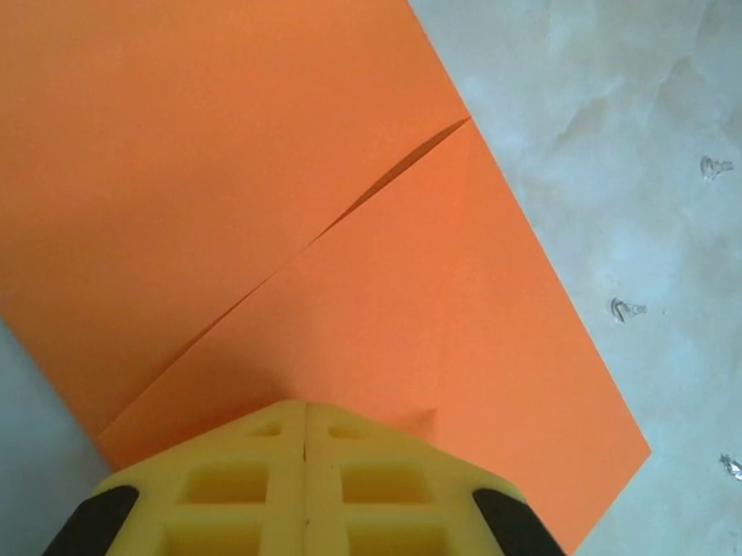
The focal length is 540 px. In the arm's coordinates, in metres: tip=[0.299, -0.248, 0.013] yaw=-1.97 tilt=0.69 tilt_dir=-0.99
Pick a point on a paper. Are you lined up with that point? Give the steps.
Paper: pixel (146, 132)
Where the gripper would land if lowered straight down: (301, 429)
Offset right in the image ≈ -0.029 m
Offset up in the image ≈ 0.050 m
Image right, in the arm's axes = (cos(yaw), sin(yaw)) = (cos(-1.97), sin(-1.97)) = (-0.389, -0.921)
Image up, in the arm's axes = (-sin(yaw), cos(yaw)) = (0.921, -0.389)
Move = offset right × image right + offset up × image up = -0.029 × (-0.389, -0.921) + 0.050 × (0.921, -0.389) = (0.057, 0.007) m
Goal = tip + move = (0.299, -0.248) + (0.057, 0.007) = (0.356, -0.241) m
Distance to move = √(0.057² + 0.007²) = 0.057 m
Lined up (within 0.02 m)? 0.057 ≥ 0.02, so no
